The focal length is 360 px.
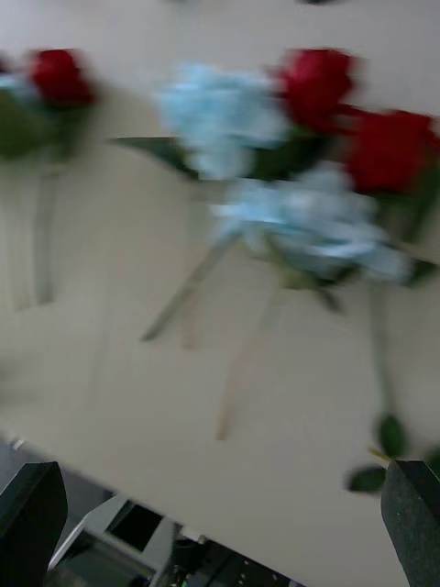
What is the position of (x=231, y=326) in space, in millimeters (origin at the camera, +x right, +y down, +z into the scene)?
(17, 35, 391)

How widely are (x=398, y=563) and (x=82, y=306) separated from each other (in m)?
0.434

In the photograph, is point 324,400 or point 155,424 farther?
point 155,424

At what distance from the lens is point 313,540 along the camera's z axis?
1.186 ft

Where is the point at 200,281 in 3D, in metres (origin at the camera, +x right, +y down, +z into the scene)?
(-0.017, -0.015, 0.403)

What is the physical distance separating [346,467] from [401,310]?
0.162 meters

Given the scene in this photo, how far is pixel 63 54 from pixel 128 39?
0.081 metres

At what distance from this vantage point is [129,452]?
437mm

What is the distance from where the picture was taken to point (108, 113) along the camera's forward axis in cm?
44.6

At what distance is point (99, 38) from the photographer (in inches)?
17.74

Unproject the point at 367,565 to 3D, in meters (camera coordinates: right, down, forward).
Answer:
(0.146, 0.261, 0.344)

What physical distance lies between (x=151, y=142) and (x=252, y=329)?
214mm

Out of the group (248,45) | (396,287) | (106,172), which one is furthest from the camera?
(106,172)

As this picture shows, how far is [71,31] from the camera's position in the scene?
466 millimetres

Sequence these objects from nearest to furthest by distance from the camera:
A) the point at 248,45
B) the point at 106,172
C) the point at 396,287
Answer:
the point at 396,287, the point at 248,45, the point at 106,172

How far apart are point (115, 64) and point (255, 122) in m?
0.271

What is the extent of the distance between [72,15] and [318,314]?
49.2cm

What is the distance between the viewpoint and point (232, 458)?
391mm

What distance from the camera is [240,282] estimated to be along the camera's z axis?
38.7 centimetres

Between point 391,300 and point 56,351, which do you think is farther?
point 56,351

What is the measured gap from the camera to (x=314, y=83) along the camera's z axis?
287mm

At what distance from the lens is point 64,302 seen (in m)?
0.471
